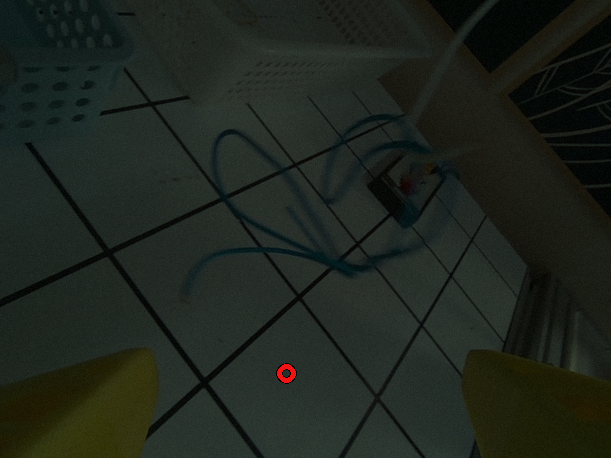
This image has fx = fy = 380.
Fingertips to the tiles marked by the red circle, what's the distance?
0.182 meters.

